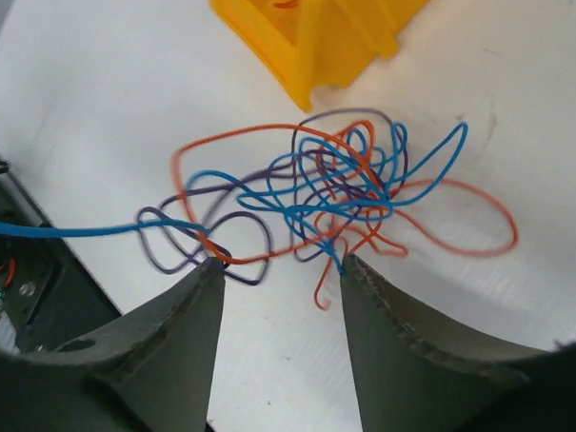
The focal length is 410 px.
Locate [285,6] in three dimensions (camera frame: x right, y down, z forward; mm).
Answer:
(-2, -142, 276)

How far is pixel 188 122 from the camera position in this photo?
316 millimetres

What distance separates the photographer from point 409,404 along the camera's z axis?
69 mm

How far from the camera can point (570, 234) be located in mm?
178

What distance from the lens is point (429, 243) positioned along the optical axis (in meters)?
0.208

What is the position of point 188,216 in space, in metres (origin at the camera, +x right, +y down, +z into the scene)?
(-0.072, 0.000, 0.299)

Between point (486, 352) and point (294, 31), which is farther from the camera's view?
point (294, 31)

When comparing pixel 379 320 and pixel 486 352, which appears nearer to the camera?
pixel 486 352

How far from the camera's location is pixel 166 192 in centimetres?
31.6

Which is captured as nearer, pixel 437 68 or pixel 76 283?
pixel 437 68

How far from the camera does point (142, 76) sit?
357mm

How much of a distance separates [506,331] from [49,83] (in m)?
0.485

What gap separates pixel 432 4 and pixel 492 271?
0.150 metres

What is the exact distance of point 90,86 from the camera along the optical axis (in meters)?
0.399

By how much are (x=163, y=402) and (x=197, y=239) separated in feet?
0.713

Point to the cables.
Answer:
(330, 187)

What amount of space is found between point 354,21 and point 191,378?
0.556 ft

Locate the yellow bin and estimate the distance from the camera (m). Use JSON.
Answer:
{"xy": [320, 22], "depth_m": 0.185}

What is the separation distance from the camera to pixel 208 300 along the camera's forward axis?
11.5cm
